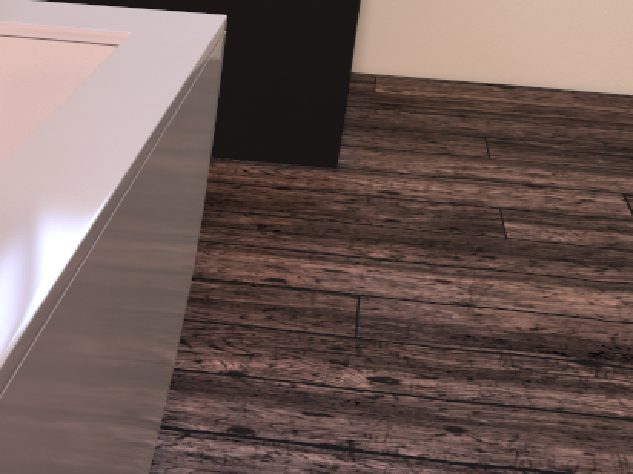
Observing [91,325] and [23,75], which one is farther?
[23,75]

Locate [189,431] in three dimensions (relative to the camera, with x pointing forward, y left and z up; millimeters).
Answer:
(2017, 188, -291)

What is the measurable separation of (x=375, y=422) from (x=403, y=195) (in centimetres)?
119

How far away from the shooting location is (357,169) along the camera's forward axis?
11.2ft

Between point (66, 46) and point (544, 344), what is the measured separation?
1265 millimetres

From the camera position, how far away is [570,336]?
251cm

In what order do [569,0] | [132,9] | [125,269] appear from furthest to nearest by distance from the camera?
[569,0]
[132,9]
[125,269]

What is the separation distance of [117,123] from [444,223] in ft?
6.57

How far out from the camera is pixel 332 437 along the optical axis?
6.71ft

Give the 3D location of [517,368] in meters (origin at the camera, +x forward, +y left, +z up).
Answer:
(2.35, -0.34, -0.23)

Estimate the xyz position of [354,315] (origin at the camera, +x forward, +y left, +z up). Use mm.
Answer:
(2511, -67, -144)

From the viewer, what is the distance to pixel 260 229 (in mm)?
2915

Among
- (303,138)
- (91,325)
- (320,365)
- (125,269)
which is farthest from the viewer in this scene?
(303,138)

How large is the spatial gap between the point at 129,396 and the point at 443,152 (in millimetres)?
2498

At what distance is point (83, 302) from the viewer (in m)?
0.87

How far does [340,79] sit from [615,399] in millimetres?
1290

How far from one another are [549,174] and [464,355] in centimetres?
122

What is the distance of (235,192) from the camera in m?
3.14

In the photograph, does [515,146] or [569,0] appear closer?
[515,146]

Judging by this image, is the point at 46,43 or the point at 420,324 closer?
the point at 46,43

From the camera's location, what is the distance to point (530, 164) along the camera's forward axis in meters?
3.57

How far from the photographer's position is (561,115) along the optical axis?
13.4 feet

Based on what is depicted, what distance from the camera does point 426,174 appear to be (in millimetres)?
3415
